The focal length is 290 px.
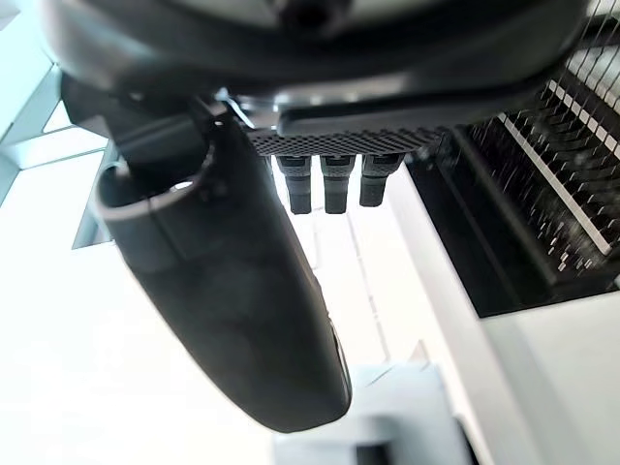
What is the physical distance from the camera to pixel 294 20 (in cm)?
3.9

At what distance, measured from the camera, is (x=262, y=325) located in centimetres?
6.7

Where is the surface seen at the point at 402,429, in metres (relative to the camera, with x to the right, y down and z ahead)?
(0.050, 0.107, 0.162)

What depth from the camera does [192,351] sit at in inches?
2.62

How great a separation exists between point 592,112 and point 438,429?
57.8cm

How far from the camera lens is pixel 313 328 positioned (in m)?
0.074

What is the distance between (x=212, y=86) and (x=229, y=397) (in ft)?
0.239

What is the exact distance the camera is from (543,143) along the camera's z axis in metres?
0.463

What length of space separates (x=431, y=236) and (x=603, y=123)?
37.6cm

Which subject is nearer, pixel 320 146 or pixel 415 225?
pixel 320 146

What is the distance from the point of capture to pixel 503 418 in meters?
0.246

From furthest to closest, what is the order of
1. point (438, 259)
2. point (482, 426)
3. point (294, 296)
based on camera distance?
point (438, 259) → point (482, 426) → point (294, 296)

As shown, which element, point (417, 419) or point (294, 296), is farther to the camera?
point (417, 419)

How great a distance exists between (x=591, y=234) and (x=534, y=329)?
16.9 cm

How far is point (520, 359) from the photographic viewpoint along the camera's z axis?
296mm

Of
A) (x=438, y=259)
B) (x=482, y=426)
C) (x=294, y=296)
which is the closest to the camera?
(x=294, y=296)

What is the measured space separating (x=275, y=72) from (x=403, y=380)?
18.7 cm

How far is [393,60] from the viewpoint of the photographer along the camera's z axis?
0.043 m

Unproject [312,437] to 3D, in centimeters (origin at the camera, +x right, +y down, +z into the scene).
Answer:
(0.0, 12.2, 17.8)

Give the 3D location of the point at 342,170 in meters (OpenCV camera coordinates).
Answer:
(0.013, -0.030, 0.130)

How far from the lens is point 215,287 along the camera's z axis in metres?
0.061

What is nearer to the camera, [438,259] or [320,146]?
[320,146]

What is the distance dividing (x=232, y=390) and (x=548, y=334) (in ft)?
1.179
